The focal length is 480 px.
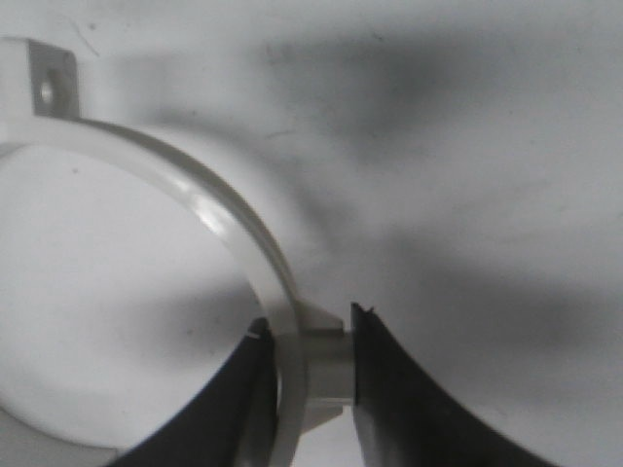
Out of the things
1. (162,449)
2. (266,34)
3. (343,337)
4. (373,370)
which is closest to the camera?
(162,449)

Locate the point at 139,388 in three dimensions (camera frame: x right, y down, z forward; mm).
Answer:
(-58, 57, 165)

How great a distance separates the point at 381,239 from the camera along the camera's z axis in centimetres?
15.6

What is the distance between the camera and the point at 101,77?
0.480 ft

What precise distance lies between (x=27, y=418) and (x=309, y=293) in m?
0.11

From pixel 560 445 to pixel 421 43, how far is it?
14.4 cm

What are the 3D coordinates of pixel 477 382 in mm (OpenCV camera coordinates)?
(58, 55, 165)

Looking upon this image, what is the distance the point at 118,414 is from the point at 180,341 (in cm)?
3.4

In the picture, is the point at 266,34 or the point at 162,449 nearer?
the point at 162,449

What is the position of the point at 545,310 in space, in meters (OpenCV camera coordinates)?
(0.078, 0.029, 0.160)

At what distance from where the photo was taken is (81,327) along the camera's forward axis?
0.530ft

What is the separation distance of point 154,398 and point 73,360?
0.03 meters

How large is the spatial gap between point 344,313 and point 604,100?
4.10 inches

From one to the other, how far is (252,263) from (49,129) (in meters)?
0.05

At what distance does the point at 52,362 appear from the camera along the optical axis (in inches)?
6.44

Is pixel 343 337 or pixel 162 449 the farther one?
pixel 343 337

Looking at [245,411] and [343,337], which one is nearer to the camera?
[245,411]

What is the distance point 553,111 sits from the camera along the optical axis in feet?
0.48

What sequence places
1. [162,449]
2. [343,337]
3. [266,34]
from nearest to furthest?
[162,449] → [343,337] → [266,34]

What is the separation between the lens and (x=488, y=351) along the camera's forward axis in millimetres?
163

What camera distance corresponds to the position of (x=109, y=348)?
16.3 cm

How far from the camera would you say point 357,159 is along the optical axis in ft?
0.49

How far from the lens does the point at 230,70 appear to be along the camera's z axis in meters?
0.15
